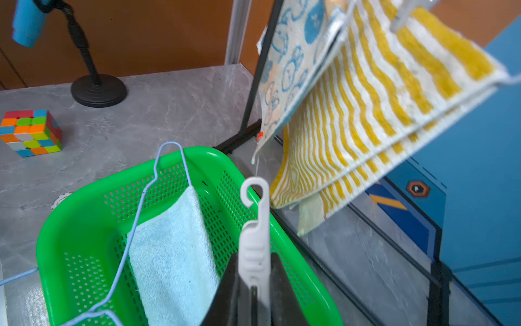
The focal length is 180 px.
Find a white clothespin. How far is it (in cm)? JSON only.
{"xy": [254, 239], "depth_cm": 7.5}
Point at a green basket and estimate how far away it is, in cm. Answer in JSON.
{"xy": [82, 240], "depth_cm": 25.2}
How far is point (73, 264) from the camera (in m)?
0.224
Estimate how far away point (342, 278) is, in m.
0.383
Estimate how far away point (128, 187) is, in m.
0.286
